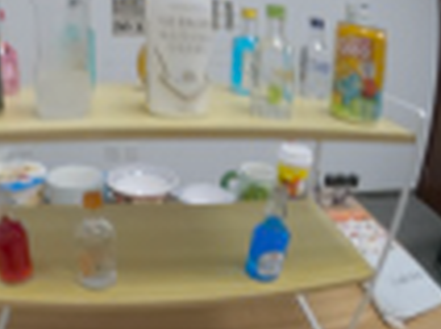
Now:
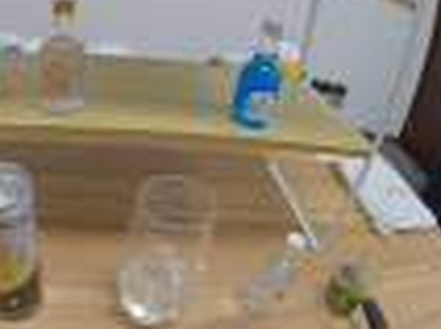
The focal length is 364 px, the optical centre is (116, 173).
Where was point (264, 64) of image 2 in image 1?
[274, 227]
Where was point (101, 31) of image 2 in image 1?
hidden
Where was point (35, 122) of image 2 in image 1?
[75, 298]
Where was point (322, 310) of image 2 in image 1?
out of view
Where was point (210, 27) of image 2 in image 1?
hidden
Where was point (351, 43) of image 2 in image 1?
hidden
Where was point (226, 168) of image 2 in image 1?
hidden
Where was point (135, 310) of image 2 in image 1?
out of view
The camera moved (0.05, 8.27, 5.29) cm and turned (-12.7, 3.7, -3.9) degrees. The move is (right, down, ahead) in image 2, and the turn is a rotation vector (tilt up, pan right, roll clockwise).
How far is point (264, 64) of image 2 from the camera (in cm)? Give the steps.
Match in image 1: (274, 227)
Lens distortion: too large to triangulate
Depth by eye ≈ 29.0 cm
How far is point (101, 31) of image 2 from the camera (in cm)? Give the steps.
Match in image 1: hidden, so can't triangulate
Depth by eye ≈ 200.2 cm
